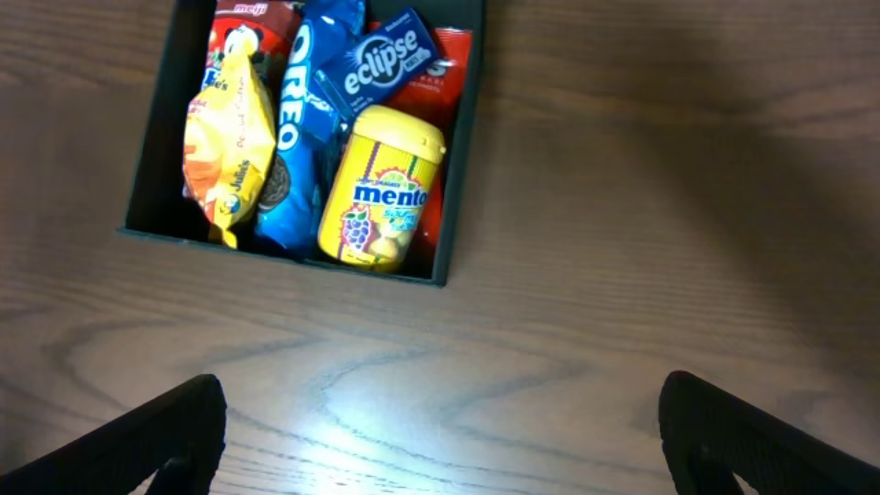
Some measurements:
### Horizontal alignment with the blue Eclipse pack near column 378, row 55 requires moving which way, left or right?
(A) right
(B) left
B

